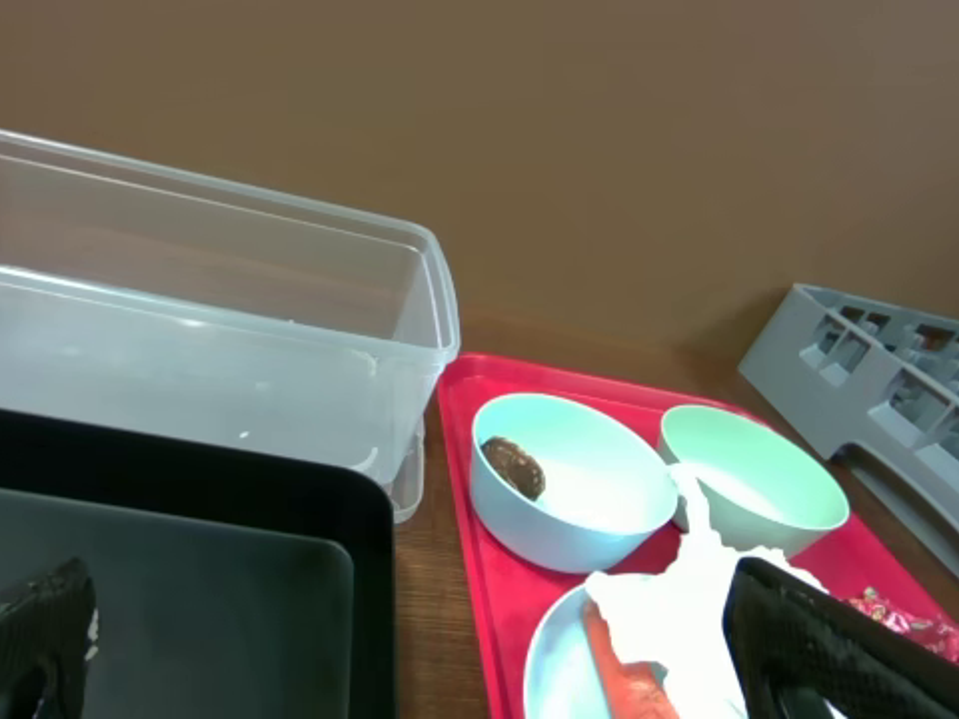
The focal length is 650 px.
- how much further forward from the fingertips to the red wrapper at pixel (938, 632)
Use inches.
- Around 7.6 inches forward.
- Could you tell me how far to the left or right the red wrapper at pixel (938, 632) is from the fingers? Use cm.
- It's 30.1 centimetres right.
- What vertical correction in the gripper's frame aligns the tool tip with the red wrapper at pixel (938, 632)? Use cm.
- You'd move 23.0 centimetres down.
